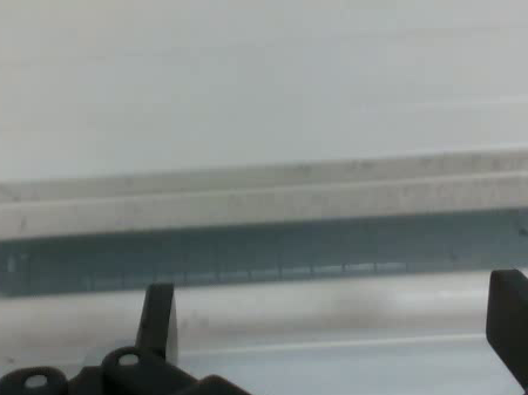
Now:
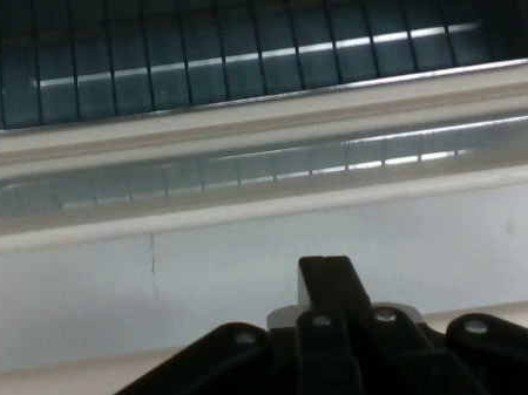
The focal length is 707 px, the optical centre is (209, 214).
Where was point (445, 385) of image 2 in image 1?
on the gripper
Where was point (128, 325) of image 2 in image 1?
out of view
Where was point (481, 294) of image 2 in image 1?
out of view
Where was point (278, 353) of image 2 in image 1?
on the gripper
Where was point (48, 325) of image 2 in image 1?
out of view
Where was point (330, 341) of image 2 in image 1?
on the gripper
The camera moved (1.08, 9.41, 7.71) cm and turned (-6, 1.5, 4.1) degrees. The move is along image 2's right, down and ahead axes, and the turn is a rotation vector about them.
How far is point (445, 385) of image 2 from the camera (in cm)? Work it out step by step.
In image 1: it moves with the camera, so can't triangulate
Depth by eye ≈ 11.5 cm
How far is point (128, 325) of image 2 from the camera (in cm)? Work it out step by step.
In image 1: out of view, so can't triangulate
Depth by eye ≈ 43.2 cm
